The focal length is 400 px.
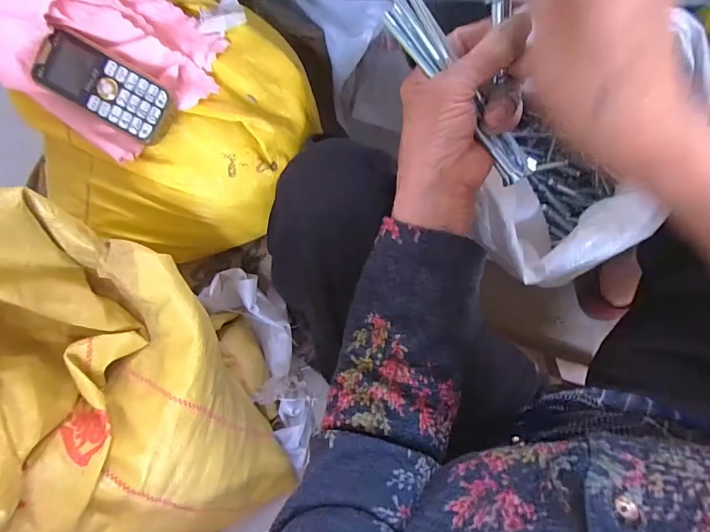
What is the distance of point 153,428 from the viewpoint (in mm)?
332

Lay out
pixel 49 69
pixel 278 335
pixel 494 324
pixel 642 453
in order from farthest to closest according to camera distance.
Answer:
pixel 494 324
pixel 278 335
pixel 49 69
pixel 642 453

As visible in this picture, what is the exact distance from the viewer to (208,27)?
1.276 feet

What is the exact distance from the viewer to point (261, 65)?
397 mm

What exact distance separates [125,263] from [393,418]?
0.836 feet

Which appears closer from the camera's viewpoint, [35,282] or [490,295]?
[35,282]

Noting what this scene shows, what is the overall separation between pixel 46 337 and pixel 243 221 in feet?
0.681

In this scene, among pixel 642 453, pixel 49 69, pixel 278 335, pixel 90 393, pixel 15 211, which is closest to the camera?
pixel 642 453

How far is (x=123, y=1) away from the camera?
0.373 m

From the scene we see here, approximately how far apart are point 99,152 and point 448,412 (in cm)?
40.8

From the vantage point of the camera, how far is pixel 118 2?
37.1cm

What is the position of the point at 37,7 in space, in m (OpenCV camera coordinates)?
(-0.288, -0.234, 0.359)

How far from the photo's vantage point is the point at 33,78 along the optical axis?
1.253 ft

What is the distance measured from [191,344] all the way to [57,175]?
0.256 m

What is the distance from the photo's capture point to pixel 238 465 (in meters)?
0.404

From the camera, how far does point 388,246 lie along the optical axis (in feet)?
0.916

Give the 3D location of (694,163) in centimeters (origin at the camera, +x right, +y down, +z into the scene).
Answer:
(16.5, -5.0, 19.1)

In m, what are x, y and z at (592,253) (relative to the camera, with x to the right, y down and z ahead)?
(0.235, -0.012, 0.391)

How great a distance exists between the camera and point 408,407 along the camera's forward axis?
0.284m

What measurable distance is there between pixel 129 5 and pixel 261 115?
155 millimetres

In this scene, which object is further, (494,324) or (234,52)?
(494,324)

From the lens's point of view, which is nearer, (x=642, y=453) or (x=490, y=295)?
(x=642, y=453)
